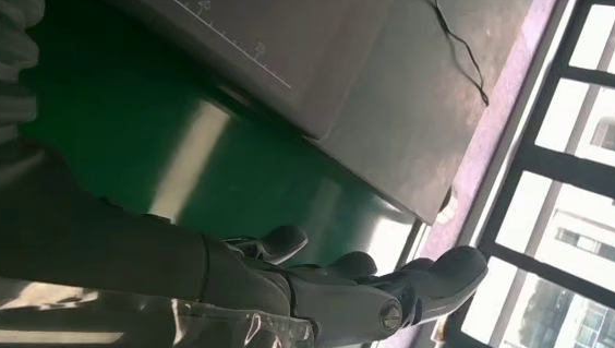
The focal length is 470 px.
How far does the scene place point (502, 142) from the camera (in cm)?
226.1

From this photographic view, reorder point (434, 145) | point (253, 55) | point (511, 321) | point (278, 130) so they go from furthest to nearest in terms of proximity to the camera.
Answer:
point (511, 321) → point (434, 145) → point (278, 130) → point (253, 55)

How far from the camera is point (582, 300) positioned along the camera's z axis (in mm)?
2083

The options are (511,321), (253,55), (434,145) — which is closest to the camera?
(253,55)

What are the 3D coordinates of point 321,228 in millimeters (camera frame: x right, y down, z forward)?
(16, 57, 500)

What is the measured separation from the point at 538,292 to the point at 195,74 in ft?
7.619

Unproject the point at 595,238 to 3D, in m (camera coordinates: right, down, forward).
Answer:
(1.387, 0.313, 2.134)

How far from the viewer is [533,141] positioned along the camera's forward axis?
2363mm

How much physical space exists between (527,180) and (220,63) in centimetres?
245.6

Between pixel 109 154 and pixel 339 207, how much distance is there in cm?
26.2

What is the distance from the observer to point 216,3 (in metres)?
0.258

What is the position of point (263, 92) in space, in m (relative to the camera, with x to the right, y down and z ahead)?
(-0.027, -0.053, 0.302)

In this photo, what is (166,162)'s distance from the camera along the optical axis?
34.0cm

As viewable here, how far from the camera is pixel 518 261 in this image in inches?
90.12

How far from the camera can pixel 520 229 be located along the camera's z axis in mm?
2343

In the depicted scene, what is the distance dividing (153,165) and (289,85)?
10.9 centimetres

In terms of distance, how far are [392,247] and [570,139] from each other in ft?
7.098

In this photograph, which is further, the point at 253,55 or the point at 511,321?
the point at 511,321

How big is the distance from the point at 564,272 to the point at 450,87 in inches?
79.66

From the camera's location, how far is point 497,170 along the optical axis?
2.234 m

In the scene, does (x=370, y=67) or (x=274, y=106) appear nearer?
(x=274, y=106)

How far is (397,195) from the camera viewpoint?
0.534m

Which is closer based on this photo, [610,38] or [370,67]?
[370,67]
